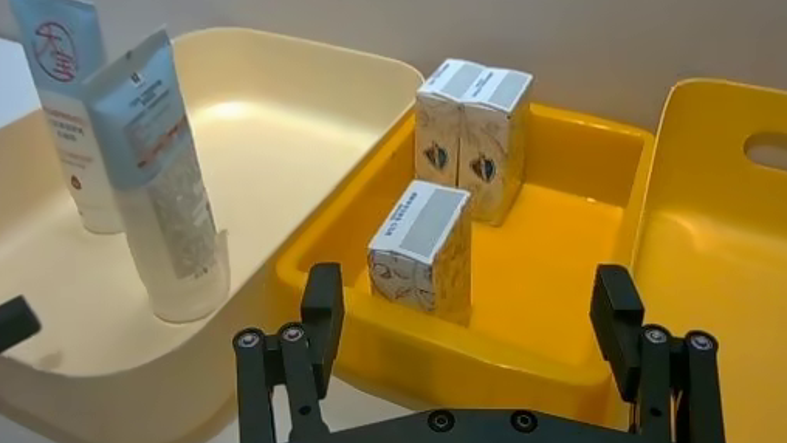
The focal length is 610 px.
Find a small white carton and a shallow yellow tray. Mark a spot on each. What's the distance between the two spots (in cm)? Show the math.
Small white carton: pixel (420, 248), depth ≈ 29.4 cm
Shallow yellow tray: pixel (606, 158), depth ≈ 46.9 cm
Difference across the image ≈ 14.7 cm
Depth difference = 46.9 − 29.4 = 17.5 cm
Distance = √(difference across the image² + depth difference²) = √(14.7² + 17.5²) = 22.9 cm
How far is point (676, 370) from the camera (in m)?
0.143
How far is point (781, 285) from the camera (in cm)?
41.7
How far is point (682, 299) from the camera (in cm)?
40.8
